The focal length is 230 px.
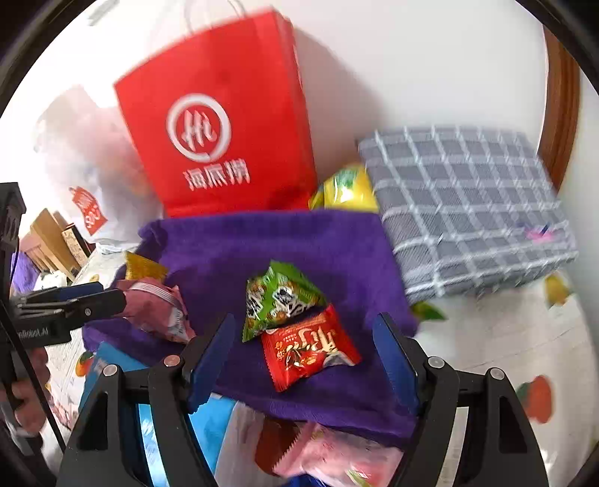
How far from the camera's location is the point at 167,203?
302 mm

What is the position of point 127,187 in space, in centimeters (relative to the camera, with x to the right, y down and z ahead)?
(-27.7, -10.5, 27.2)

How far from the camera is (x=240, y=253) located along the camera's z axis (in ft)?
0.907

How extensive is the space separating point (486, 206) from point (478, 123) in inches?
6.37

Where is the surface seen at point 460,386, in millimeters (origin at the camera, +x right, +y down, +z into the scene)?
(56, 47, 59)

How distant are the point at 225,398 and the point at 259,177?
0.229m

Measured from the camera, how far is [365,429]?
0.355 feet

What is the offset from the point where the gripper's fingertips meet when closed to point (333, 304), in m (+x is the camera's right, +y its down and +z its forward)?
(0.026, 0.009, 0.078)

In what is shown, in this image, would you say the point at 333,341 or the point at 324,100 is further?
the point at 324,100

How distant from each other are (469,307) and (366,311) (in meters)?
0.115

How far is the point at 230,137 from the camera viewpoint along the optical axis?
0.727 feet

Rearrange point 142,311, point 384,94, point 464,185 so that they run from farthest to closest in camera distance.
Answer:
point 384,94, point 464,185, point 142,311

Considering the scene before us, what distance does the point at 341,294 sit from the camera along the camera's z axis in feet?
0.696

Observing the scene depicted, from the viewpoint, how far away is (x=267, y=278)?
181mm

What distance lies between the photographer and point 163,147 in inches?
9.10

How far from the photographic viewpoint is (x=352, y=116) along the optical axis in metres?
0.286

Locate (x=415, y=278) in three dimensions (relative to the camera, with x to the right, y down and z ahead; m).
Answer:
(0.097, 0.021, 0.185)

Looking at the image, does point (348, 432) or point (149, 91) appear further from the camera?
point (149, 91)

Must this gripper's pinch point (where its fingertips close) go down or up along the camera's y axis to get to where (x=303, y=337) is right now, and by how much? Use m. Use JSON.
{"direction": "down", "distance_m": 0.026}

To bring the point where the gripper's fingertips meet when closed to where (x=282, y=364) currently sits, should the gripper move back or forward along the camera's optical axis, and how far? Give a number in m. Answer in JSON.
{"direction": "forward", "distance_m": 0.034}

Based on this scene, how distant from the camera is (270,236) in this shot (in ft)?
0.918

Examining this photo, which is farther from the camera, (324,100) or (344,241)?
(324,100)

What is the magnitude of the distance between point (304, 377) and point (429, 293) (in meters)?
0.126

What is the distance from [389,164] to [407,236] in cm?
10.7

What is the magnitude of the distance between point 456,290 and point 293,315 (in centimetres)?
14.7

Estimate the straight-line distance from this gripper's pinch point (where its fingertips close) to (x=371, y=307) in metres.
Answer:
0.070

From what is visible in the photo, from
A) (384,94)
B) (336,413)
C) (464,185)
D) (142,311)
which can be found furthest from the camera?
(384,94)
